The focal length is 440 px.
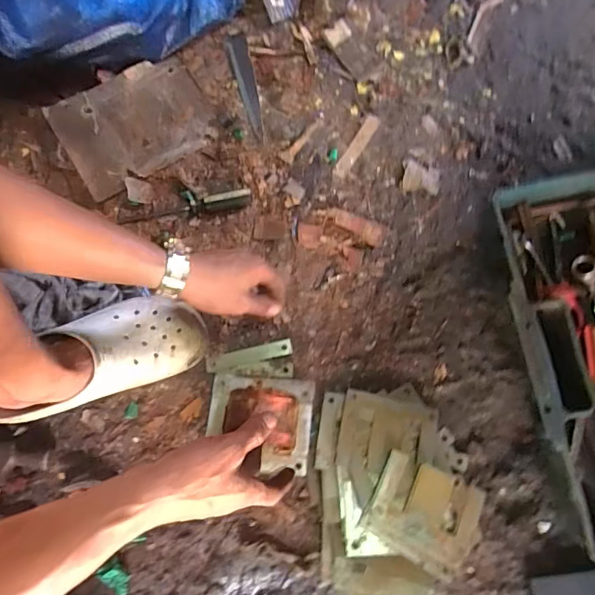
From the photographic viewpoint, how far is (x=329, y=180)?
0.637 metres

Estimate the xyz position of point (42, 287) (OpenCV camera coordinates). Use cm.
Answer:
(-31.5, -1.2, 54.9)

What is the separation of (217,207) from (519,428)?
494 millimetres

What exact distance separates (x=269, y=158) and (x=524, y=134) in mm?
369

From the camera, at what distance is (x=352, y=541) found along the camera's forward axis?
0.490 m

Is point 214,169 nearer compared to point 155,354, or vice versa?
point 155,354

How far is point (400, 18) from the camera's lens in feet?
2.258

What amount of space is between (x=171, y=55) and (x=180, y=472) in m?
0.616

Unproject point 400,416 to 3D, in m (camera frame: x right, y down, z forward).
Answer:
(0.125, 0.144, 0.539)

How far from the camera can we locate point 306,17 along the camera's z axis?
0.685 meters

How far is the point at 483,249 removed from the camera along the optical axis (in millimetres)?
598

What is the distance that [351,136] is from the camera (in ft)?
2.127

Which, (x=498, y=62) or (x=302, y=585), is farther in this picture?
(x=498, y=62)

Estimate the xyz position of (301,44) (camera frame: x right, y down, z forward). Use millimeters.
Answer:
(6, -390, 684)

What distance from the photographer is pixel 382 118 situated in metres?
0.656

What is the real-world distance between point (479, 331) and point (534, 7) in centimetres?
51.8

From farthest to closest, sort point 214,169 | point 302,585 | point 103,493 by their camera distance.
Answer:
point 214,169
point 302,585
point 103,493

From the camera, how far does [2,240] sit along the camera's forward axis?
357mm

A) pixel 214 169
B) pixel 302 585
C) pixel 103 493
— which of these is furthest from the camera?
pixel 214 169

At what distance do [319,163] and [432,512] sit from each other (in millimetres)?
469

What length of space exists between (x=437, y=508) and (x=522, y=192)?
1.286 feet

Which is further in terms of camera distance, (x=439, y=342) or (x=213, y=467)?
(x=439, y=342)

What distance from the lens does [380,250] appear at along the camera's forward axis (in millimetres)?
611
